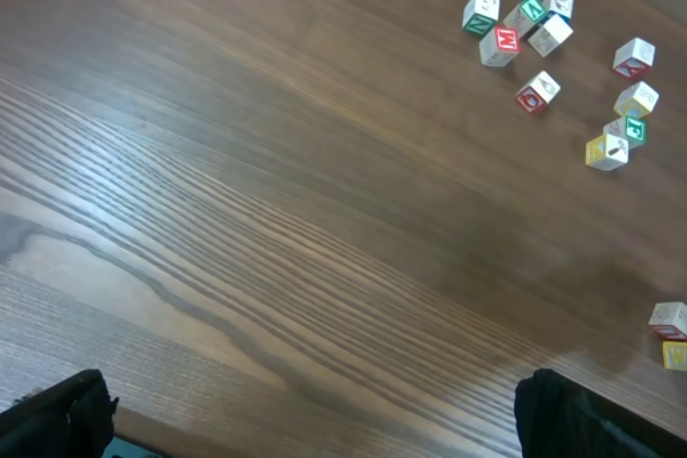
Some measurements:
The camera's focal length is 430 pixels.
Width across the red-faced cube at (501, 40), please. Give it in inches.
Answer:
1.7
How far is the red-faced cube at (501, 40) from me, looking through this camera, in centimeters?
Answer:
48.3
